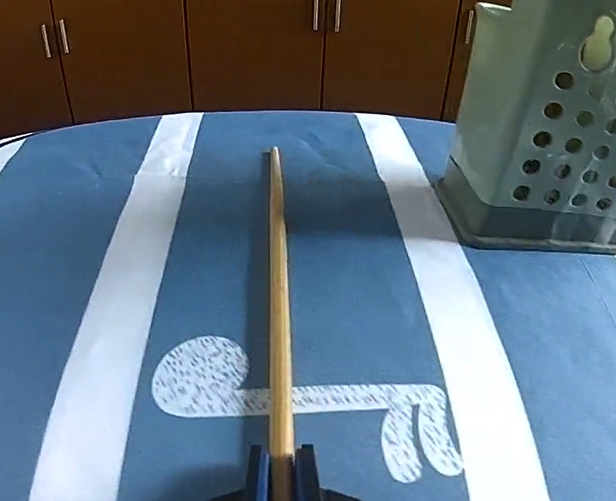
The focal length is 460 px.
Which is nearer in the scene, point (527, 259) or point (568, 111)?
point (568, 111)

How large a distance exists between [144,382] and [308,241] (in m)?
0.096

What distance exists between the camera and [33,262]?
0.620ft

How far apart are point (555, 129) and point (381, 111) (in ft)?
4.237

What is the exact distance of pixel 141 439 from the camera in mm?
126

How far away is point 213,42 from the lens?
121.7 centimetres

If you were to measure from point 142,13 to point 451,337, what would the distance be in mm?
1302

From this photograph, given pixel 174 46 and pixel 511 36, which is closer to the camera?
pixel 511 36

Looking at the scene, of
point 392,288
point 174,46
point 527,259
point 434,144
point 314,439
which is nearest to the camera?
point 314,439

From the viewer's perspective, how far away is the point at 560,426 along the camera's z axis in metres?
0.138

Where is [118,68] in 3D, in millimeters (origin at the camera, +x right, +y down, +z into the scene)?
(-541, -568, 1222)

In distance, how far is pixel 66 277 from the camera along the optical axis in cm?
18.1

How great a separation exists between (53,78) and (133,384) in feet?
4.610

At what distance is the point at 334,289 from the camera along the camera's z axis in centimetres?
18.4

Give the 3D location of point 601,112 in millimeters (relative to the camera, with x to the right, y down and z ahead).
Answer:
(127, -67, 168)

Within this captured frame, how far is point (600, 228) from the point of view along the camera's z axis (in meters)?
0.215

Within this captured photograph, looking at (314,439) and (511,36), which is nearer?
(314,439)

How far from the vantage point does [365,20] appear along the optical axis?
120.8cm

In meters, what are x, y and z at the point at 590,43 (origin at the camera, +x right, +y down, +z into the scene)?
(0.110, -0.088, 0.145)

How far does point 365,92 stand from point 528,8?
4.186 feet

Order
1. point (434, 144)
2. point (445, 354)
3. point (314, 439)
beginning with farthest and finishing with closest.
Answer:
point (434, 144)
point (445, 354)
point (314, 439)

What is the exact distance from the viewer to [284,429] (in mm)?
126

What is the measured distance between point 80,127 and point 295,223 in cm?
19.6
